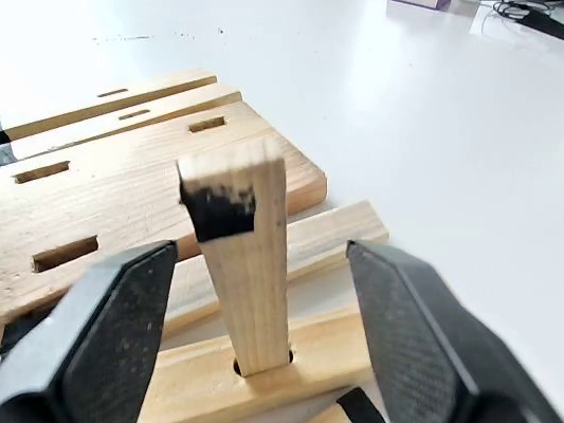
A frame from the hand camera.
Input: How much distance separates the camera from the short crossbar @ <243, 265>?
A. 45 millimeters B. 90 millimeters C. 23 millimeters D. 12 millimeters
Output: B
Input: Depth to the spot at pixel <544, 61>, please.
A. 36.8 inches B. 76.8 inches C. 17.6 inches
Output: C
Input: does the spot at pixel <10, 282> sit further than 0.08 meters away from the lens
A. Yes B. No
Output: A
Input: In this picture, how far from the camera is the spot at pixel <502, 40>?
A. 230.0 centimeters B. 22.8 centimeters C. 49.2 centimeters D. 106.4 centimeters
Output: C
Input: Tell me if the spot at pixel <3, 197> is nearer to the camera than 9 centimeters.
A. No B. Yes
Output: A
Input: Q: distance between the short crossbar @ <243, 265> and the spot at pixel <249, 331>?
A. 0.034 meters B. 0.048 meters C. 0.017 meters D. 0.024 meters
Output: A
